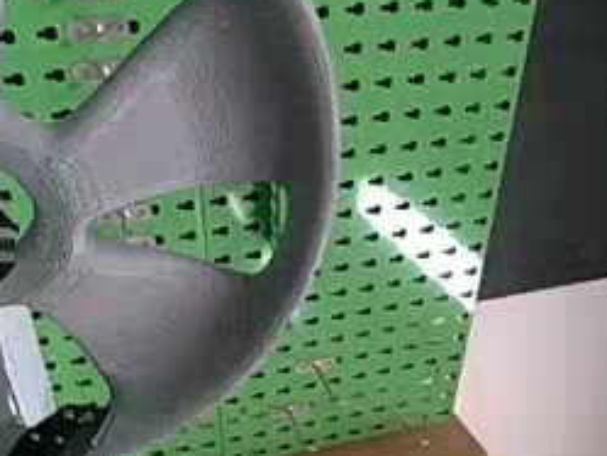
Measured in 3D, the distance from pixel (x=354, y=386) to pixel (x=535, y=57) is 25.6 inches.
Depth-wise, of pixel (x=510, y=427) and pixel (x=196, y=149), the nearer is pixel (x=196, y=149).
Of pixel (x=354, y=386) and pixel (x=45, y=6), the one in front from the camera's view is pixel (x=45, y=6).
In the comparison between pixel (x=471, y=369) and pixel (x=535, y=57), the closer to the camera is pixel (x=535, y=57).
